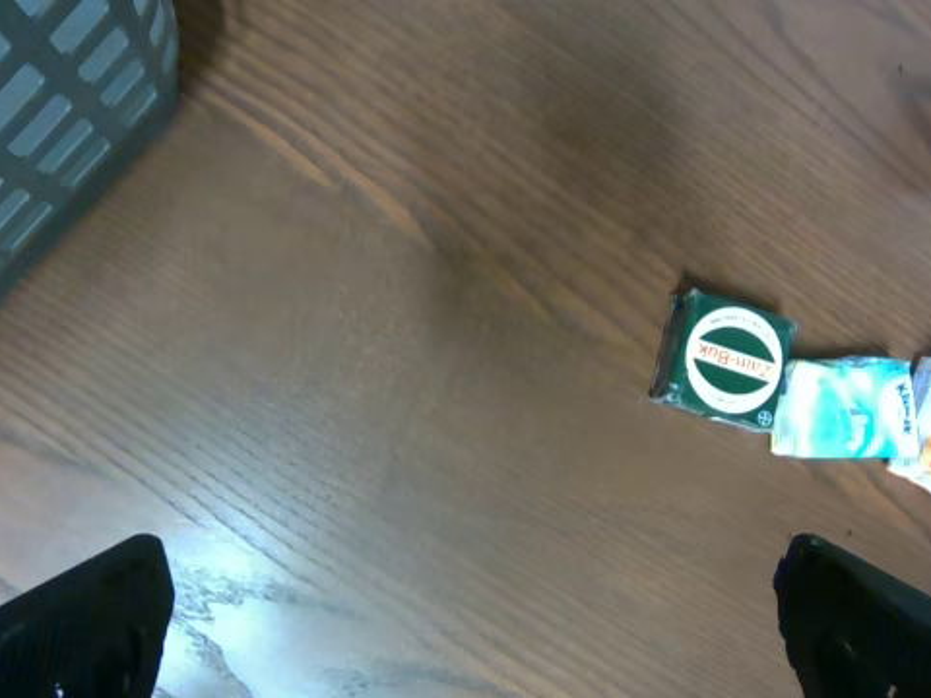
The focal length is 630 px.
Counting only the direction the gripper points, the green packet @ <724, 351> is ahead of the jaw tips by 22.6 centimeters.
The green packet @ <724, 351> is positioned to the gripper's right.
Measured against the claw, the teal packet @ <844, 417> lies right.
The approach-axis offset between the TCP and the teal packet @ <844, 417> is 21.2 centimeters.
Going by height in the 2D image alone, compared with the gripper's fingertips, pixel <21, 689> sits lower.
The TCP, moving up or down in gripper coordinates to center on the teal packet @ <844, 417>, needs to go 10.6 centimeters down.
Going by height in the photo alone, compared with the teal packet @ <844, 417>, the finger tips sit lower.
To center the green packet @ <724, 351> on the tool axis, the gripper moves 13.4 centimeters to the right and 7.4 centimeters down.
